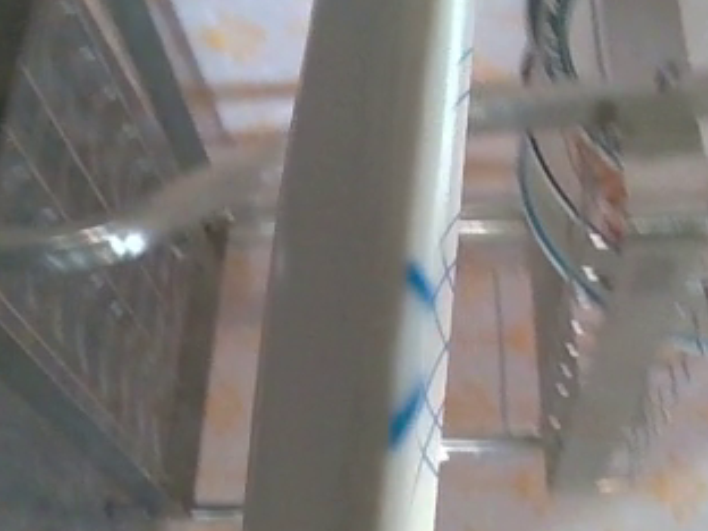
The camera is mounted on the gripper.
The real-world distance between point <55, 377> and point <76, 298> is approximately 0.056 m.
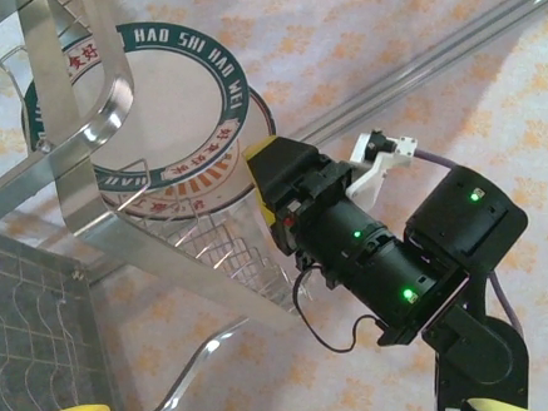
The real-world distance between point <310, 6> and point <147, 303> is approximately 0.576 m.
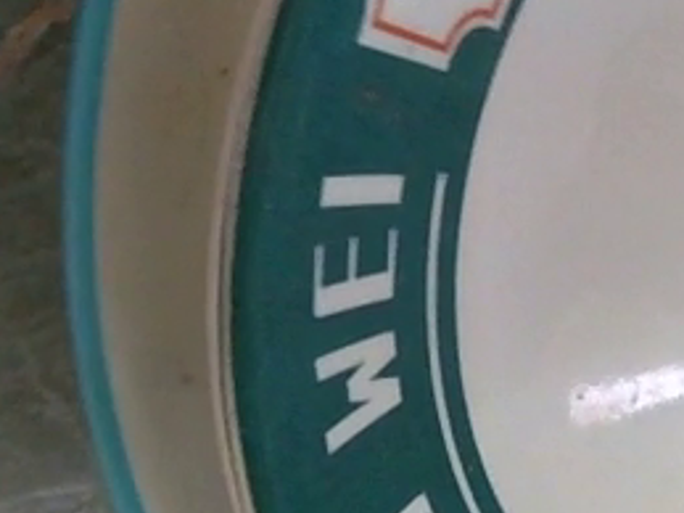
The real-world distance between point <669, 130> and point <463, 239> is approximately 0.032 m.
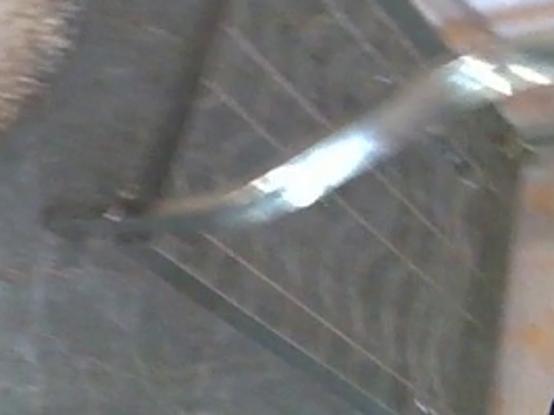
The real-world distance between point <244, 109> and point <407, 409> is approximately 0.263 m.
